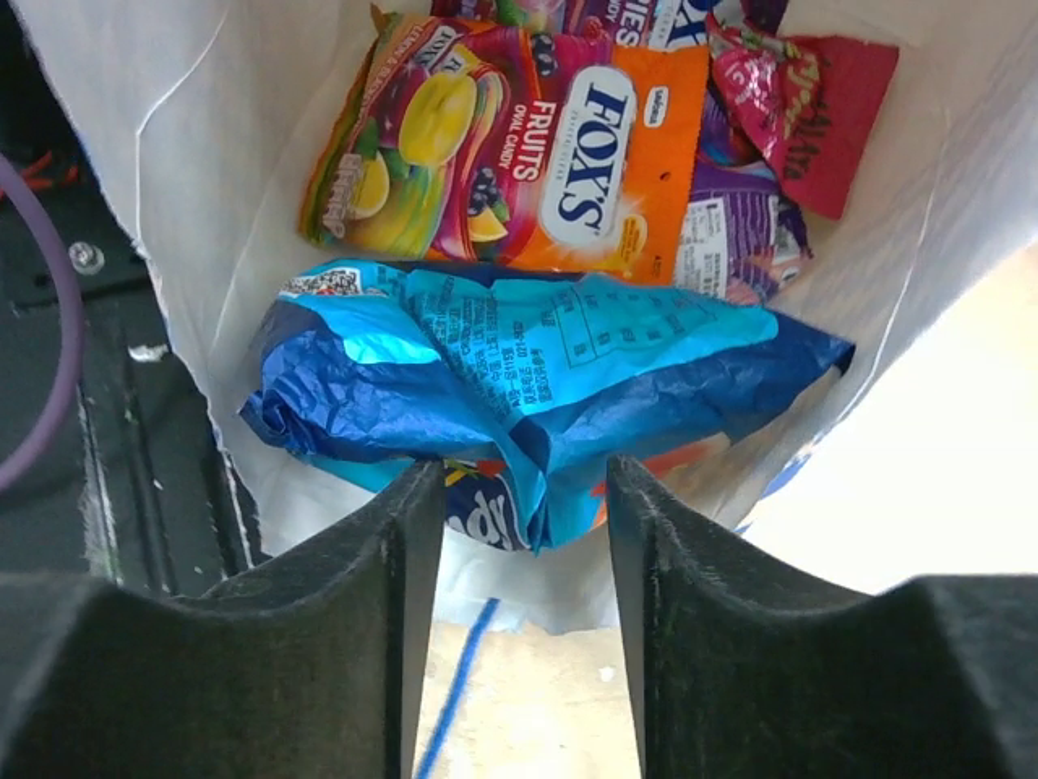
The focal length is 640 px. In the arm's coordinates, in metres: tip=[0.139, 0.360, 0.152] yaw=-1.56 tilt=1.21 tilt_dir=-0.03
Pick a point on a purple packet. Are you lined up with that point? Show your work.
Purple packet: pixel (730, 228)
Going straight down, the gripper lands at: (522, 471)
Offset right in the picture ≈ 0.101 m
Offset up in the picture ≈ 0.130 m
Picture right, in the arm's axes = (cos(yaw), sin(yaw)) = (cos(-1.56), sin(-1.56)) = (0.011, -1.000)
Picture up, in the arm's axes = (-sin(yaw), cos(yaw)) = (1.000, 0.011)
Move = offset right * picture right + offset up * picture up = 0.101 * (0.011, -1.000) + 0.130 * (1.000, 0.011) = (0.131, -0.100) m
New position = tip + move = (0.139, 0.360) + (0.131, -0.100) = (0.270, 0.260) m
Length of the move = sqrt(0.131^2 + (-0.100)^2) = 0.165 m
Lined up (within 0.02 m)? 0.165 >= 0.02, so no
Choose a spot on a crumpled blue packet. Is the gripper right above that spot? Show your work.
Crumpled blue packet: pixel (536, 382)
Going straight down, the gripper lands at: (522, 471)
Offset right in the picture ≈ 0.004 m
Offset up in the picture ≈ 0.025 m
Picture right, in the arm's axes = (cos(yaw), sin(yaw)) = (cos(-1.56), sin(-1.56)) = (0.011, -1.000)
Picture up, in the arm's axes = (-sin(yaw), cos(yaw)) = (1.000, 0.011)
Move = offset right * picture right + offset up * picture up = 0.004 * (0.011, -1.000) + 0.025 * (1.000, 0.011) = (0.025, -0.004) m
New position = tip + move = (0.139, 0.360) + (0.025, -0.004) = (0.164, 0.356) m
Length of the move = sqrt(0.025^2 + (-0.004)^2) = 0.025 m
Lined up (within 0.02 m)? 0.025 >= 0.02, so no
